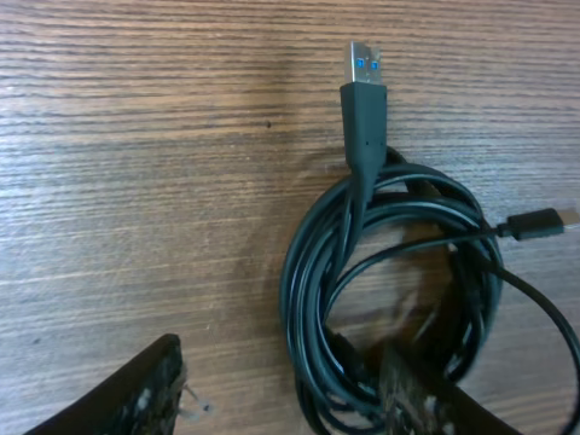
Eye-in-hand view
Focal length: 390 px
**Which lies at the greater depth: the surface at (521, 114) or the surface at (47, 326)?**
the surface at (521, 114)

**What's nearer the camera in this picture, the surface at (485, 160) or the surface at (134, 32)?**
the surface at (134, 32)

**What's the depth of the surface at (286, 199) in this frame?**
15.3 cm

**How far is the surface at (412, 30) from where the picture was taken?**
15.8 cm

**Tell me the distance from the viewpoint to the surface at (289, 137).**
15.1 cm

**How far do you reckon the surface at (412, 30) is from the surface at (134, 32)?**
10.7 cm

